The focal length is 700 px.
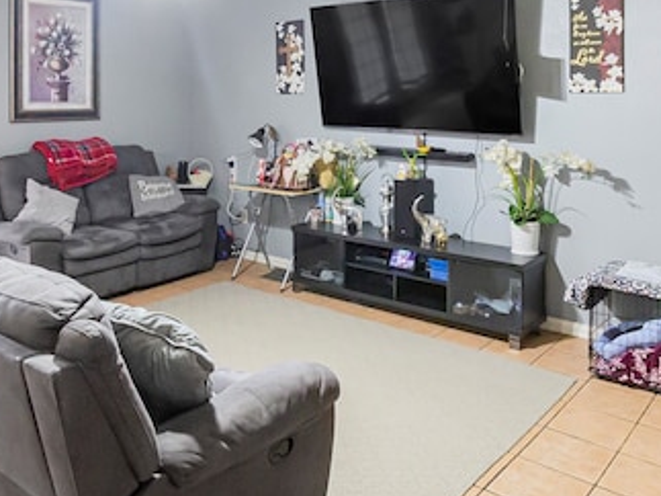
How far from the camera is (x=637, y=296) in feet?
12.3

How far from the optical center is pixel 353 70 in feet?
16.3

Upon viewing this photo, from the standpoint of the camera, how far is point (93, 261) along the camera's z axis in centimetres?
479

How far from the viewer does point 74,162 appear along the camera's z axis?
17.1 feet

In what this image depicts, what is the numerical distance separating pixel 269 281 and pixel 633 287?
2771 mm

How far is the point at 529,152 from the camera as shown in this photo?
4.40 meters

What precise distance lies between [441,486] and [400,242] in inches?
85.9

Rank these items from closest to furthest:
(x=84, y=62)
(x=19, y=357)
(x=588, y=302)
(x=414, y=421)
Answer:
(x=19, y=357)
(x=414, y=421)
(x=588, y=302)
(x=84, y=62)

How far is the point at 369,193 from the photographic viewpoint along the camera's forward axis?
5255 mm

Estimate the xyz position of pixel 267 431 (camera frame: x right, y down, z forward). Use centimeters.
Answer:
(-18, 50, 196)

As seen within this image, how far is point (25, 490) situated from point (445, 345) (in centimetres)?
275

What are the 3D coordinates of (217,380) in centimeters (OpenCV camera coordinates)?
(-38, 43, 233)

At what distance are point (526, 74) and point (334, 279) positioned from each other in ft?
6.34

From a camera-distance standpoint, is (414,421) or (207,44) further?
(207,44)

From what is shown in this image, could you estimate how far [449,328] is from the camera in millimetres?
4477

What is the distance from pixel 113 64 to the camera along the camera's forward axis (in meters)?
5.75

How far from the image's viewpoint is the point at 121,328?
1.90 meters

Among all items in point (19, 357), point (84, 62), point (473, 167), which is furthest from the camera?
point (84, 62)

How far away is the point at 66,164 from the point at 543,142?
3424 millimetres

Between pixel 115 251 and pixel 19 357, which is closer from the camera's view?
pixel 19 357

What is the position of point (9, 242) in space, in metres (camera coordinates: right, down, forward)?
(-2.18, -0.04, 4.61)

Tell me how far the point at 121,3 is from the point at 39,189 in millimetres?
1859
